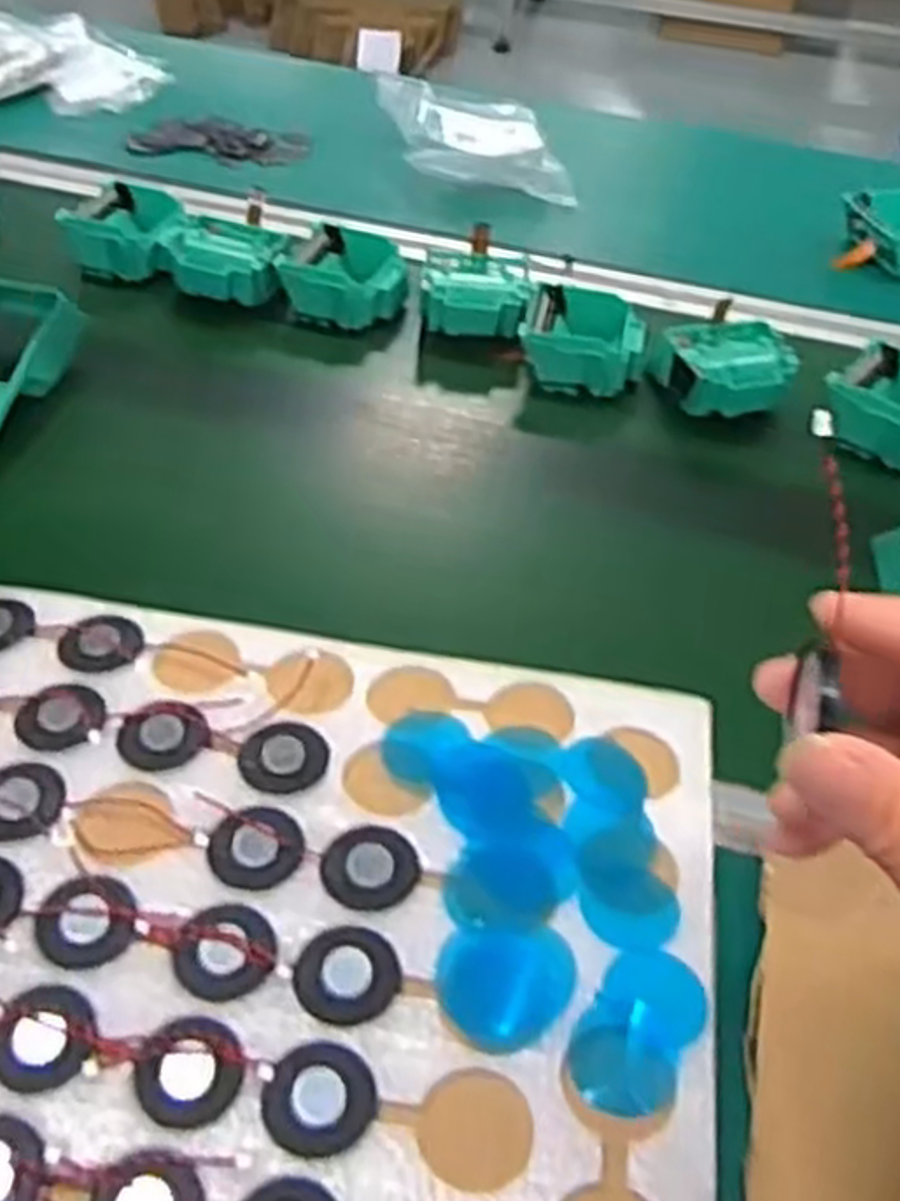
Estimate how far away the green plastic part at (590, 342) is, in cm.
79.5
